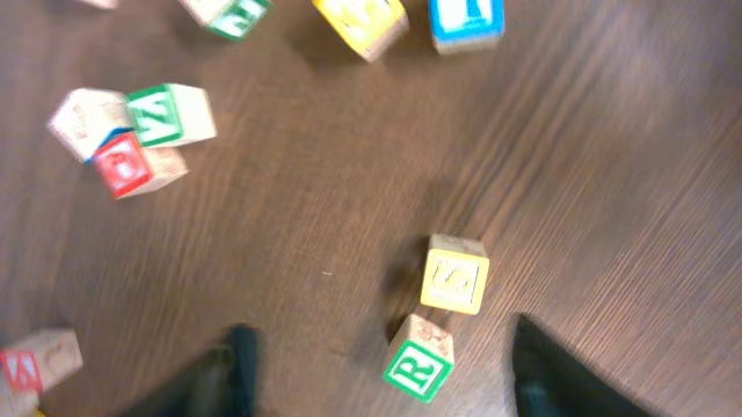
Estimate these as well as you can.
Q: If the left half of the photo were blacked out, could you still see the green-faced cube at x=168, y=108?
A: no
Q: Which should a helper touch first if told to work through the objects from left to right in this photo, the yellow cube at x=369, y=21 or the green-faced cube at x=168, y=108?
A: the green-faced cube
